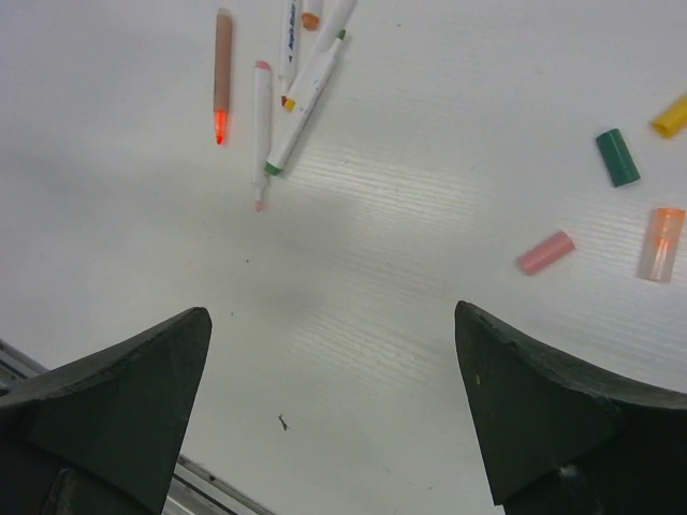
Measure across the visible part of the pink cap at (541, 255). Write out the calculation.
Physical span ≈ 3.2 cm
Edge pixels: (520, 270), (570, 237)
Span in the image = √((570 − 520)² + (270 − 237)²) = 60 px
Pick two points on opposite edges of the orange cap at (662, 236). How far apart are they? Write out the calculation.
Physical span ≈ 3.8 cm
Edge pixels: (652, 280), (669, 209)
Span in the image = √((669 − 652)² + (280 − 209)²) = 73 px
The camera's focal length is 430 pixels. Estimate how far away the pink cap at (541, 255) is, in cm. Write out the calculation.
Distance = focal length × physical span / span in the image = 430 × 3.2 / 60 = 22.9 cm
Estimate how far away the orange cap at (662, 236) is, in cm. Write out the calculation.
Distance = focal length × physical span / span in the image = 430 × 3.8 / 73 = 22.4 cm
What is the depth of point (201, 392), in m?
0.343
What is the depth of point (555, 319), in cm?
24.2
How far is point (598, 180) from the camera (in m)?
0.234
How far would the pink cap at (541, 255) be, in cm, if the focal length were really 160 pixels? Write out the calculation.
Distance = focal length × physical span / span in the image = 160 × 3.2 / 60 = 8.5 cm
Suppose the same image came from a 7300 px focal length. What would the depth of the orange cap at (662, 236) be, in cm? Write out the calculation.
Distance = focal length × physical span / span in the image = 7300 × 3.8 / 73 = 380.0 cm
